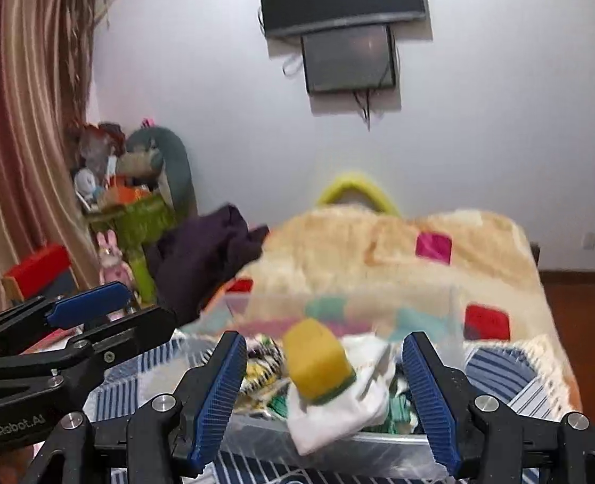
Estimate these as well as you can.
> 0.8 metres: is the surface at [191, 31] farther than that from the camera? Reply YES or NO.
YES.
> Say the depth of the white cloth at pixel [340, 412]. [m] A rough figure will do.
0.2 metres.
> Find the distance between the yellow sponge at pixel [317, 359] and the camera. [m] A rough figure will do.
0.2 metres.
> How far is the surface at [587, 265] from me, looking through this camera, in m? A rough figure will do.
1.3 metres.
